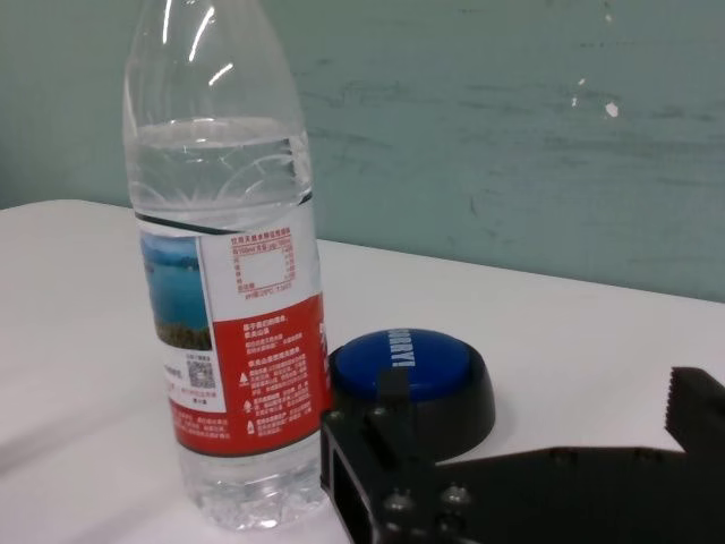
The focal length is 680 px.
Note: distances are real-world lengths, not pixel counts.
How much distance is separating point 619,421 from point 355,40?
1.254 ft

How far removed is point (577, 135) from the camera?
19.06 inches

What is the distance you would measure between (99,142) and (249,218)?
0.701 meters

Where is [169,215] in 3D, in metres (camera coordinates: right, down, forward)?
(-0.067, -0.022, 0.227)

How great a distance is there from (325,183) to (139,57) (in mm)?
410

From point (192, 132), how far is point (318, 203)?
0.430m

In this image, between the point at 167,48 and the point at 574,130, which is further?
the point at 574,130

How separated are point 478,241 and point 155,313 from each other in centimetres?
35.3

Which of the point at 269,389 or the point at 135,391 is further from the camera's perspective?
the point at 135,391

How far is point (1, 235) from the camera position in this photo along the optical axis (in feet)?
2.481

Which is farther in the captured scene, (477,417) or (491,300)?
(491,300)

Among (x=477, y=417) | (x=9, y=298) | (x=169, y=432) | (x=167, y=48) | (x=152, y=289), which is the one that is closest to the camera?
(x=167, y=48)

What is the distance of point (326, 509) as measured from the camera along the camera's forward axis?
27.9 centimetres

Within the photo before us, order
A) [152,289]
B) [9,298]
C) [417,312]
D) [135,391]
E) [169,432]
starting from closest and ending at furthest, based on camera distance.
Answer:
1. [152,289]
2. [169,432]
3. [135,391]
4. [417,312]
5. [9,298]

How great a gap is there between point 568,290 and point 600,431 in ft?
0.604

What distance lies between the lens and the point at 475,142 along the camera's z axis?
534 millimetres

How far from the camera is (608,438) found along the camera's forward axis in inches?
12.51

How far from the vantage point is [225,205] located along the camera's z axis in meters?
0.226

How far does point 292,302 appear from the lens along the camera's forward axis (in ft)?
0.805

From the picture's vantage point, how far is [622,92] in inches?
18.02

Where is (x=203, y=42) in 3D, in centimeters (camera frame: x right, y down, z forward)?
(-5.5, -7.8, 22.5)

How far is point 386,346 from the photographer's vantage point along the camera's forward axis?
1.080ft

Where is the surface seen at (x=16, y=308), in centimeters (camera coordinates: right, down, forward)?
(-27.4, 2.1, 53.2)
